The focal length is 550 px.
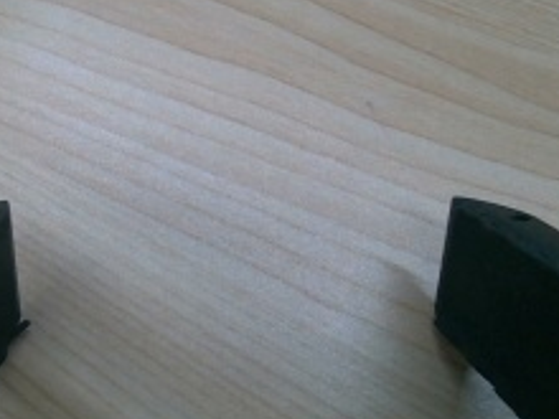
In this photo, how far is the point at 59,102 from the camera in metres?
0.119

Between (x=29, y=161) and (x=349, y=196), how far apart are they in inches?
2.67

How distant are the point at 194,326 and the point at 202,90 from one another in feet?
0.180

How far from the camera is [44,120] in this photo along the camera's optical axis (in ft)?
0.379

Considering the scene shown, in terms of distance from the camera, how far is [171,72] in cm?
12.7

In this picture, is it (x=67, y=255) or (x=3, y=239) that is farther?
(x=67, y=255)

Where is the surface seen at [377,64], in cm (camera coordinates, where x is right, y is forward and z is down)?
(2.3, 13.7, -3.5)

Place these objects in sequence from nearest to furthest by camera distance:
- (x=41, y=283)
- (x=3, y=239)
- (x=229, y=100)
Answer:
(x=3, y=239), (x=41, y=283), (x=229, y=100)

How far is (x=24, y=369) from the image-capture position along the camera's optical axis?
92mm

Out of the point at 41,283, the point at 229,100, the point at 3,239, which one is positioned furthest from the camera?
the point at 229,100

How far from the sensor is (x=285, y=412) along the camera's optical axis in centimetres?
9.7

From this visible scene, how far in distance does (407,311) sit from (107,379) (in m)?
0.056

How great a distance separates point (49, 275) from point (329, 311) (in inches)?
2.10

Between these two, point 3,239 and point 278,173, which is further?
point 278,173

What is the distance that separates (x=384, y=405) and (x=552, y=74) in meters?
0.091

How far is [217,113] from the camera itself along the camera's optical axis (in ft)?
0.405

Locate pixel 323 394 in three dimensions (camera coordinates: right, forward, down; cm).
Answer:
(0.7, 10.0, 3.2)

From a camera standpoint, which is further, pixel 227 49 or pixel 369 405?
pixel 227 49

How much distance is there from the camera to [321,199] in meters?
0.118

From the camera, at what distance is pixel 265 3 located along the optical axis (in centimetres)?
14.2

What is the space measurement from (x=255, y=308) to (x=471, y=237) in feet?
0.130

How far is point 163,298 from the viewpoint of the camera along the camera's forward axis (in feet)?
0.336

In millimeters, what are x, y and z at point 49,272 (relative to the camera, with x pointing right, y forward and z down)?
(-44, 101, 12)
